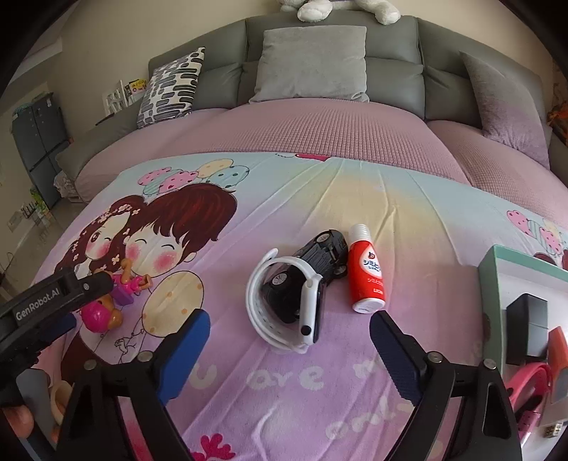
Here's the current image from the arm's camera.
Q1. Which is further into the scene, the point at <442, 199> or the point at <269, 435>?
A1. point at <442, 199>

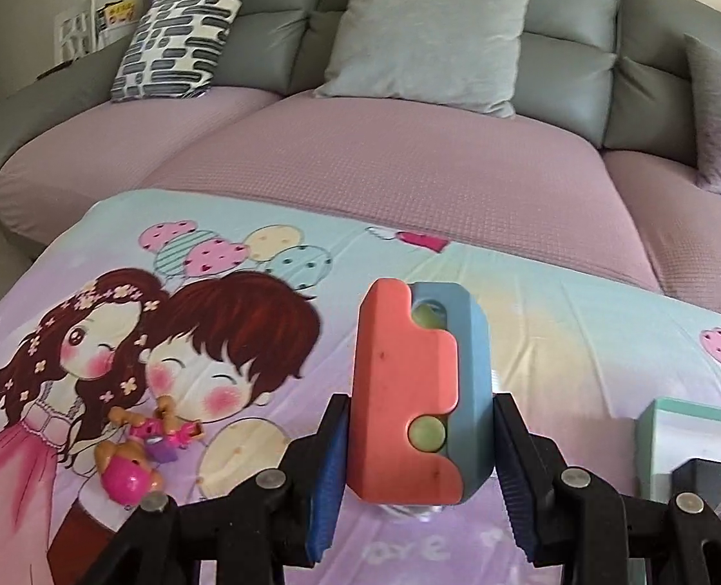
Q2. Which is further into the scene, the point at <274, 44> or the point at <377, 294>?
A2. point at <274, 44>

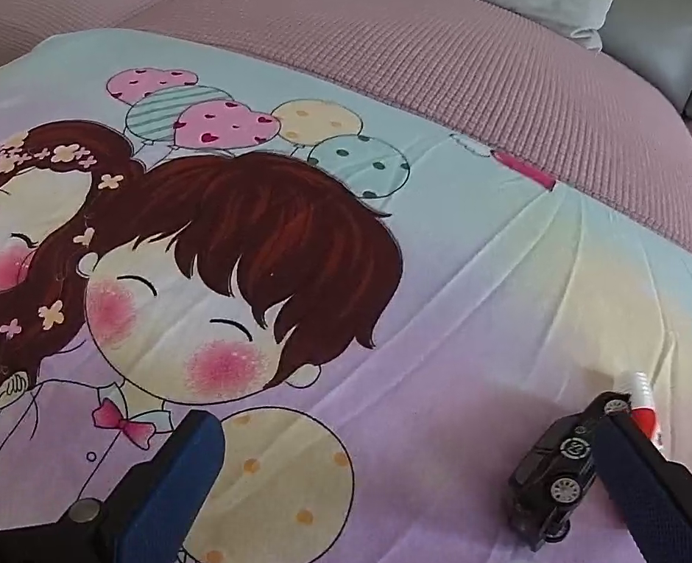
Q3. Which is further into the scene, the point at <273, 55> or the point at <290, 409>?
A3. point at <273, 55>

